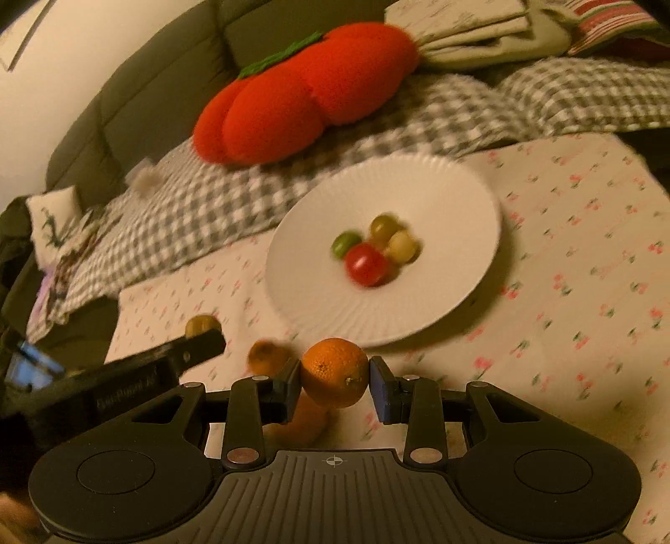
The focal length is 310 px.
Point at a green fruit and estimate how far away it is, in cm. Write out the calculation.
Position in the image: (350, 239)
Opposite edges: (333, 254), (356, 232)
Apparent span = √((356 - 333)² + (254 - 232)²) = 32 px
True span ≈ 3.0 cm
Distance = focal length · true span / apparent span = 310 · 3.0 / 32 = 29.1 cm
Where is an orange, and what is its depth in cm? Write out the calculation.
Position in the image: (336, 367)
Opposite edges: (334, 338), (334, 407)
Apparent span = 407 - 338 = 69 px
True span ≈ 3.0 cm
Distance = focal length · true span / apparent span = 310 · 3.0 / 69 = 13.5 cm
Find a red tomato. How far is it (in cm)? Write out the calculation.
Position in the image: (366, 265)
Opposite edges: (349, 249), (381, 281)
Apparent span = √((381 - 349)² + (281 - 249)²) = 45 px
True span ≈ 3.7 cm
Distance = focal length · true span / apparent span = 310 · 3.7 / 45 = 25.5 cm
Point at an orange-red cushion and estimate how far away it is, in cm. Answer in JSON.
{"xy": [268, 116], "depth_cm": 30.5}
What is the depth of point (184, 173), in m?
0.519
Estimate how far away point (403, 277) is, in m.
0.261
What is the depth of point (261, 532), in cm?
3.7
